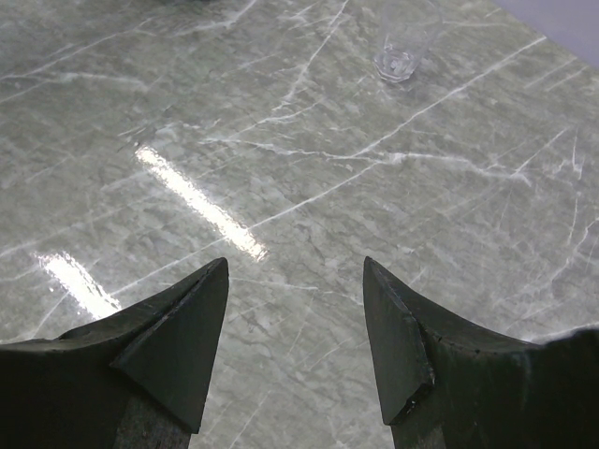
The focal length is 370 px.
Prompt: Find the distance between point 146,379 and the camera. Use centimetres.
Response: 7.5

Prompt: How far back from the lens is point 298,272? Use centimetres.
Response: 36.1

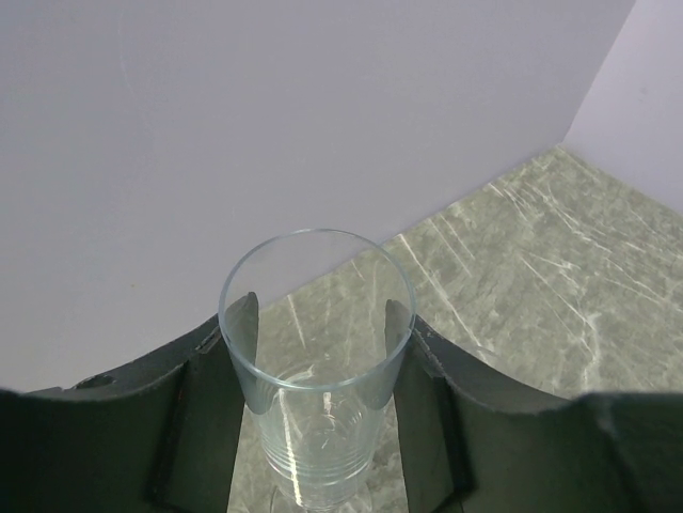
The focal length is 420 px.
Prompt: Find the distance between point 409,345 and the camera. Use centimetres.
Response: 10.9

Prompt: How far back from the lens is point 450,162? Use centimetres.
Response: 45.1

